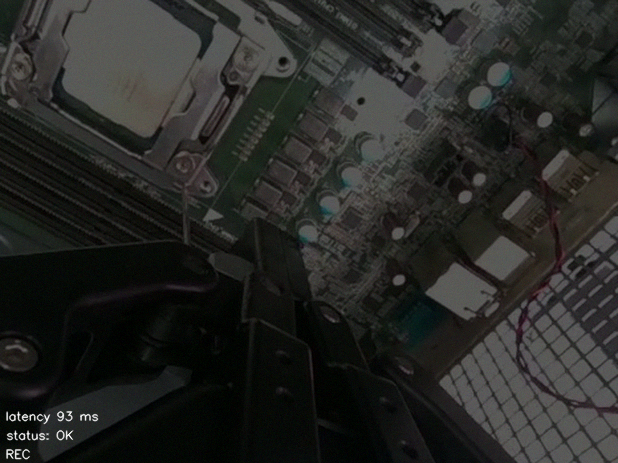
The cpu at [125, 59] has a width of 4.5 cm.
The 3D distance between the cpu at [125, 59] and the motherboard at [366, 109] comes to 9.2 cm.
